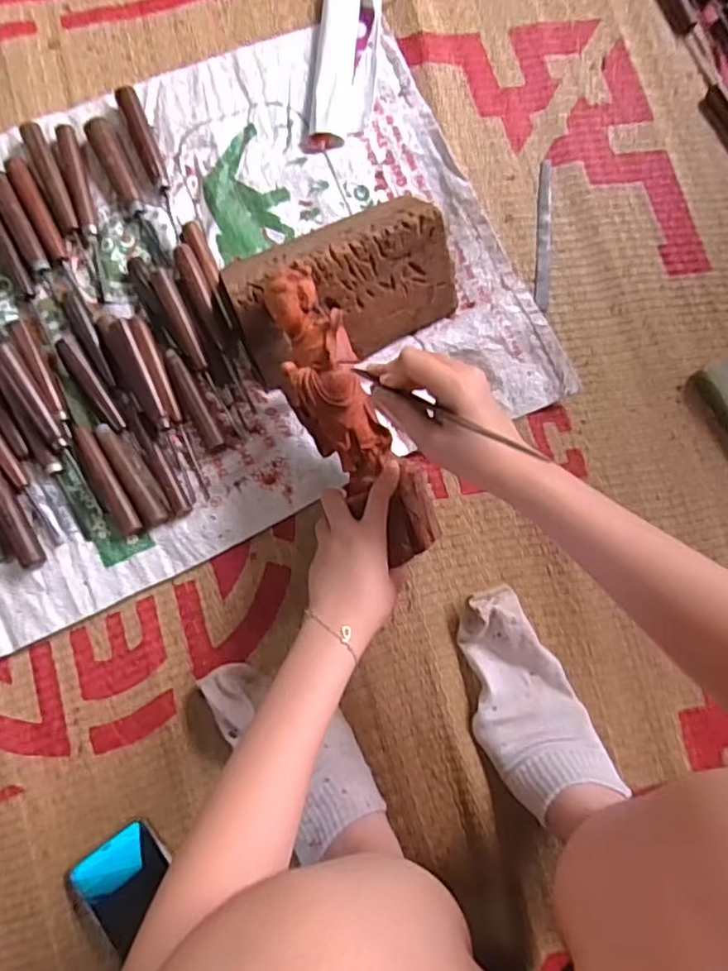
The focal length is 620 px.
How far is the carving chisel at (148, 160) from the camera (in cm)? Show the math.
Edges: (118, 88), (179, 236)
Physical size: about 16.0 cm
Size in the image = sqrt((179 - 118)^2 + (236 - 88)^2) = 160 px
Depth = focal length * physical size / size in the image = 620 * 16.0 / 160 = 62.0 cm
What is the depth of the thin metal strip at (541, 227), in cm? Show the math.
Edges: (545, 160), (541, 311)
Physical size: about 15.6 cm
Size in the image = sqrt((545 - 541)^2 + (311 - 160)^2) = 151 px
Depth = focal length * physical size / size in the image = 620 * 15.6 / 151 = 64.1 cm
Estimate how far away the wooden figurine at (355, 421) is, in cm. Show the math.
Edges: (273, 273), (416, 557)
Physical size: about 27.1 cm
Size in the image = sqrt((416 - 273)^2 + (557 - 273)^2) = 318 px
Depth = focal length * physical size / size in the image = 620 * 27.1 / 318 = 52.8 cm
